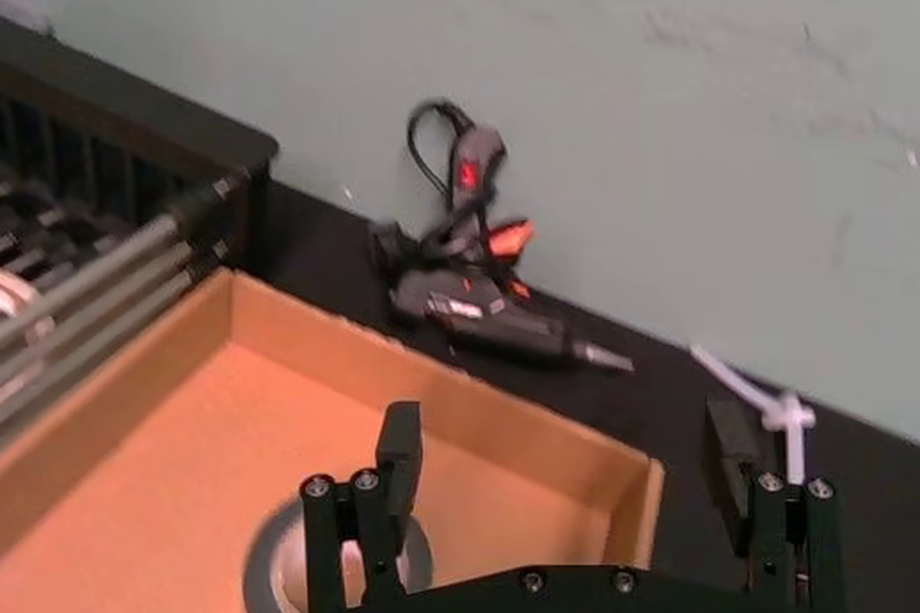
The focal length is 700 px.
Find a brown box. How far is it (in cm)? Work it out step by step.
Location: (121, 512)
Edge pixels: (7, 449), (629, 449)
Apparent size = 629 - 7 = 622 px
Physical size ≈ 21.3 cm
Distance = focal length × physical size / apparent size = 700 × 21.3 / 622 = 24.0 cm
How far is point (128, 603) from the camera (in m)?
0.22
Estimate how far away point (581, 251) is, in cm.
38.6
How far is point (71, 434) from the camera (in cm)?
23.7
